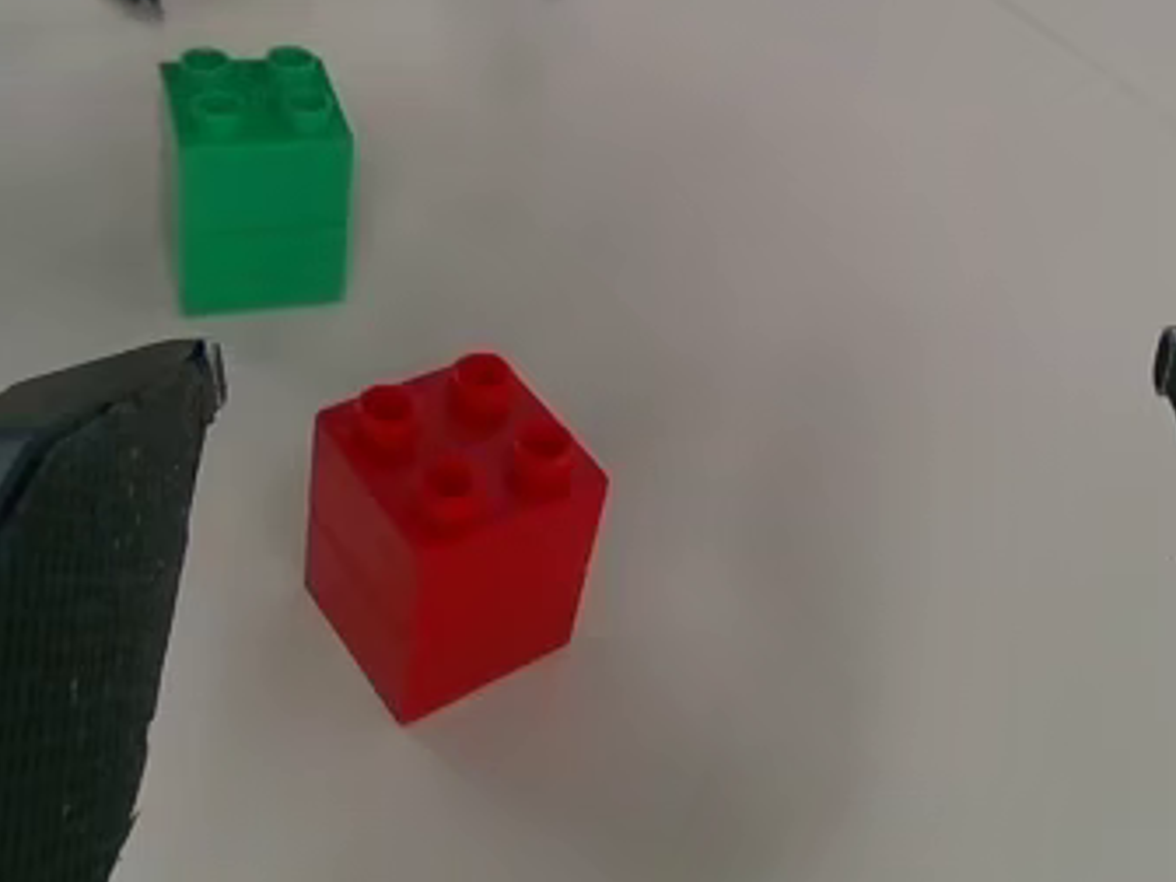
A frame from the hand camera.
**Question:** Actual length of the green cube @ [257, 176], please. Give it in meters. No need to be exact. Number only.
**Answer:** 0.05

